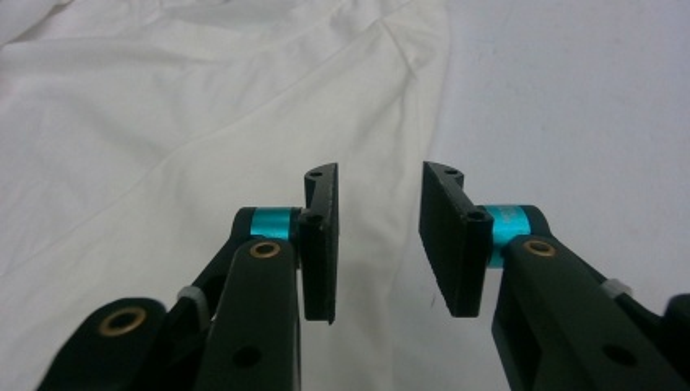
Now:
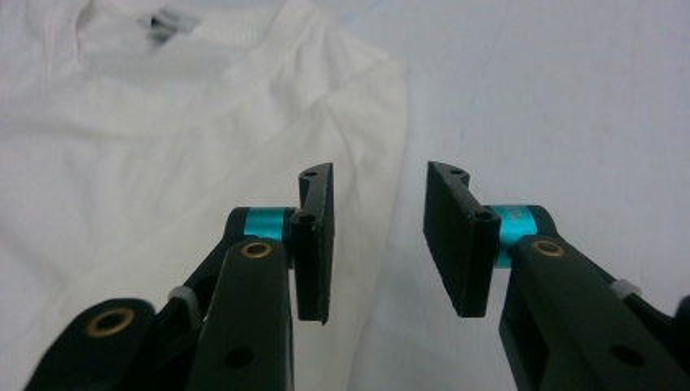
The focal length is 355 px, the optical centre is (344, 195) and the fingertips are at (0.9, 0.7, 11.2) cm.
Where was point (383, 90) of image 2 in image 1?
[428, 14]
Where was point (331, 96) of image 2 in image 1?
[386, 17]
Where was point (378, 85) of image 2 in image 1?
[424, 11]
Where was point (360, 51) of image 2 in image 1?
out of view
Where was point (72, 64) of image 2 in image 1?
[156, 13]
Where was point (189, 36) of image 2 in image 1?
out of view
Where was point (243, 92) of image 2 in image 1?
[307, 25]
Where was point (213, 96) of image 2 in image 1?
[281, 30]
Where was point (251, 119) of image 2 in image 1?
[313, 45]
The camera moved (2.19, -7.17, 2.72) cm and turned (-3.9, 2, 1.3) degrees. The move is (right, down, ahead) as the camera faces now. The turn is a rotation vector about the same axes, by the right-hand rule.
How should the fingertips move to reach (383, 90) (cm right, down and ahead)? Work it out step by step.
Match in image 1: (428, 14)
Lens distortion: small
Corrected for the turn = (428, 14) rotated by (3.9, -2, -1.3) degrees = (413, -18)
Shift in y = -18 - 90 = -108 px
Pixels from centre = -18 - 195 = -213 px
Depth = (focal length × move down - pixels from centre × move ahead) / shift = (355 × (-7.17) - (-213) × 2.72) / (-108) = (-2545.35 - (-579.36)) / (-108) = -1965.99 / (-108) = 18.2 cm
Right of the camera = (x - centre x) × depth / focal length = (383 - 344) × 18.2 / 355 = 2.0 cm
Down from the camera = (y - centre y) × depth / focal length = (90 - 195) × 18.2 / 355 = -5.4 cm
From the fingertips = (right, down, depth) - fingertips = (2.0, -5.4, 18.2) - (0.9, 0.7, 11.2) = (1.1, -6.1, 7.0) cm
Between the fingers? no
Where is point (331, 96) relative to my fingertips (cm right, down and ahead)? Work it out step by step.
Match in image 1: (386, 17)
Lens distortion: small
Corrected for the turn = (386, 17) rotated by (3.9, -2, -1.3) degrees = (370, -14)
Shift in y = -14 - 96 = -110 px
Pixels from centre = -14 - 195 = -209 px
Depth = (focal length × move down - pixels from centre × move ahead) / shift = (355 × (-7.17) - (-209) × 2.72) / (-110) = (-2545.35 - (-568.48)) / (-110) = -1976.87 / (-110) = 18.0 cm
Right of the camera = (x - centre x) × depth / focal length = (331 - 344) × 18.0 / 355 = -0.7 cm
Down from the camera = (y - centre y) × depth / focal length = (96 - 195) × 18.0 / 355 = -5.0 cm
From the fingertips = (right, down, depth) - fingertips = (-0.7, -5.0, 18.0) - (0.9, 0.7, 11.2) = (-1.6, -5.7, 6.8) cm
Between the fingers? no
